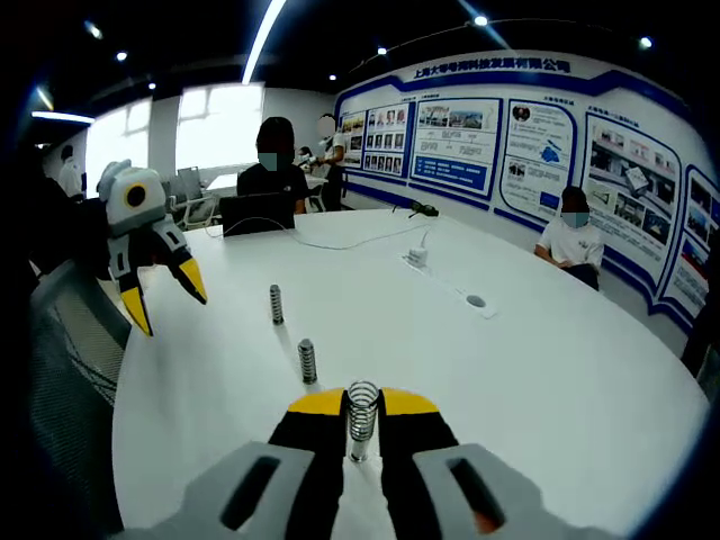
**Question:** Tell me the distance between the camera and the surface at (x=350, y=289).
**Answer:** Around 41 centimeters.

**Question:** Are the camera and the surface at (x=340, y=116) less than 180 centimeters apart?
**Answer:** No

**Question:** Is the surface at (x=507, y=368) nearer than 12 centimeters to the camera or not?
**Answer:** No

